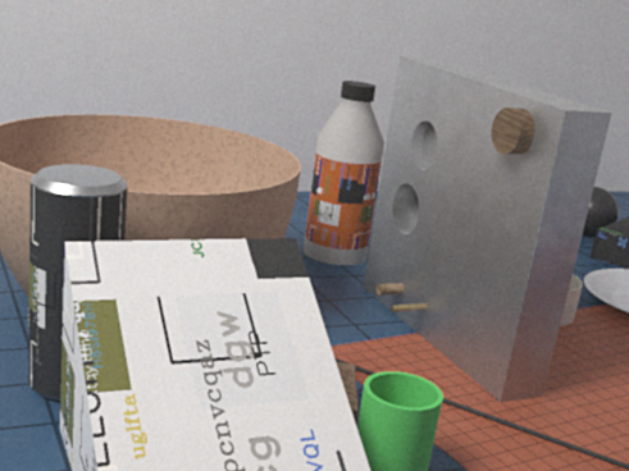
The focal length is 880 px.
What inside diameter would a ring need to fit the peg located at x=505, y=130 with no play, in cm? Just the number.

3

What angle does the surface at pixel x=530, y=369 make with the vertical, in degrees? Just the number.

0

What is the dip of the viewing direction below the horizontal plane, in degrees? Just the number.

18

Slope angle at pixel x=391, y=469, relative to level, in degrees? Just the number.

89

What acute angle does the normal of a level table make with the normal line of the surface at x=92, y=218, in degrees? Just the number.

90

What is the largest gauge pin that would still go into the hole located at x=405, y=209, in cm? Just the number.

4

